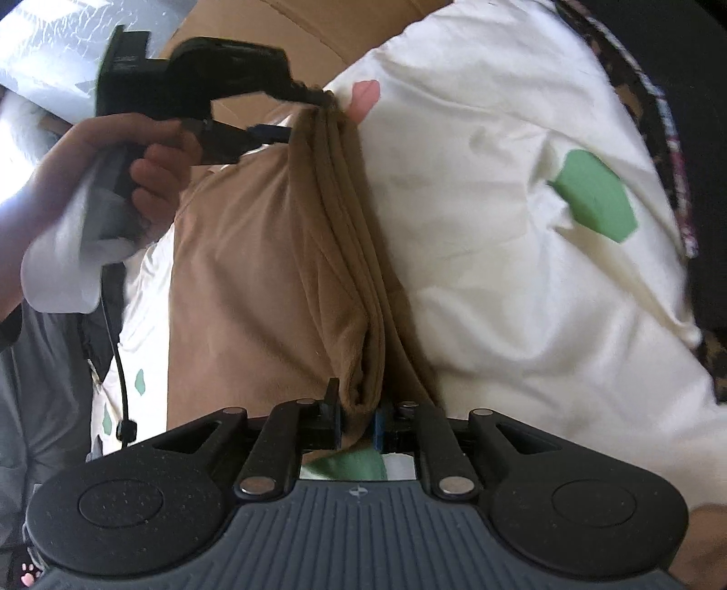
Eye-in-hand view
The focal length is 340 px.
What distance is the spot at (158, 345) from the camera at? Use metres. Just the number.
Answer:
0.399
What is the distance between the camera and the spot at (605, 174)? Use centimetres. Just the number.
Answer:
11.5
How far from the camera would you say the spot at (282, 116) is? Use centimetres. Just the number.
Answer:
42.3
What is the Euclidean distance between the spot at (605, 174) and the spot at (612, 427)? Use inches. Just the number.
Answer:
4.3
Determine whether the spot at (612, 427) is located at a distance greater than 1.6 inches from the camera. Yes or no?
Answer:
Yes.
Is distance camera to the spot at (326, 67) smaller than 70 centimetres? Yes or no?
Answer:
Yes.
